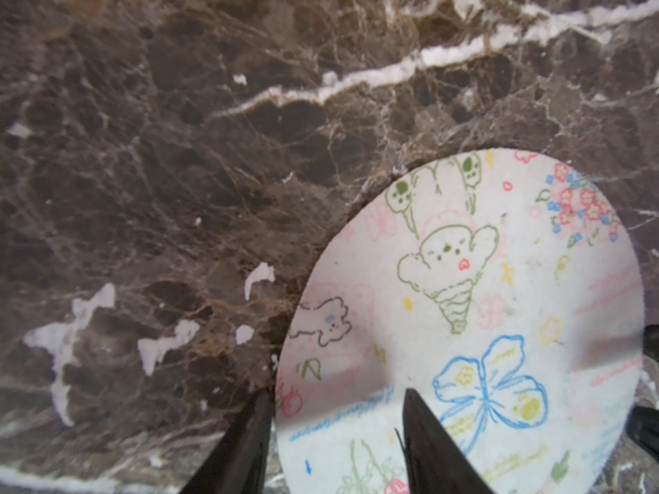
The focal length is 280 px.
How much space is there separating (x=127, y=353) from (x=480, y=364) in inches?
4.96

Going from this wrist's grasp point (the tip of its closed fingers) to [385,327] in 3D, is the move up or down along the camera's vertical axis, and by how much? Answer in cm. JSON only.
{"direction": "up", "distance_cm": 2.3}

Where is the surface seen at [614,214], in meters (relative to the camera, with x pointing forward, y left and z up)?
(0.114, -0.121, 0.013)

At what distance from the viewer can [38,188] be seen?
0.076m

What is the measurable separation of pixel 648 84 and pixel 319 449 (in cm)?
18.6

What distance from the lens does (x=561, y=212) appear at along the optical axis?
0.351 ft

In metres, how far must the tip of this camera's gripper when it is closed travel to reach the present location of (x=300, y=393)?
0.013

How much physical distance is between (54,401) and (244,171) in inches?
3.40

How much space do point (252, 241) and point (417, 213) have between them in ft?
0.184

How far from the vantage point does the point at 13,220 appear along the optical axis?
0.250 feet

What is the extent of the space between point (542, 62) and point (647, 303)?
118mm

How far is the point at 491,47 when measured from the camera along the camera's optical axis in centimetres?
9.3

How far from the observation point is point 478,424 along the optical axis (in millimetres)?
116

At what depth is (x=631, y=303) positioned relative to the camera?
0.406ft

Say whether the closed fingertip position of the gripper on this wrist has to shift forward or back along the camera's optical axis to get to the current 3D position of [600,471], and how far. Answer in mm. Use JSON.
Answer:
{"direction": "forward", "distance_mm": 44}

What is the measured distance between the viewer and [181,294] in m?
0.087

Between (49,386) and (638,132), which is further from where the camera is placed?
(638,132)

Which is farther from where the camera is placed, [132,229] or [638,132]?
[638,132]

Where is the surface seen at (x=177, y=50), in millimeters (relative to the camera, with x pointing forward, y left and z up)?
(76, 41, 50)

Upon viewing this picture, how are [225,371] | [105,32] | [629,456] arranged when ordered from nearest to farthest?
[105,32] < [225,371] < [629,456]

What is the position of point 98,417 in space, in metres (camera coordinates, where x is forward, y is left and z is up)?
(0.089, 0.072, -0.050)

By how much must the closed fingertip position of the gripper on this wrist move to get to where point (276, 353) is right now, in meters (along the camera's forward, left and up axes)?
(0.001, 0.021, 0.016)

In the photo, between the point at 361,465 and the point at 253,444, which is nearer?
the point at 253,444

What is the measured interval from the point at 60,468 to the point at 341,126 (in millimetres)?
134

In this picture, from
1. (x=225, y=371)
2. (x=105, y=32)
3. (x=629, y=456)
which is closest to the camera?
(x=105, y=32)

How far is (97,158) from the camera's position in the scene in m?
0.077

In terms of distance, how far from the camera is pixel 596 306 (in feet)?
0.390
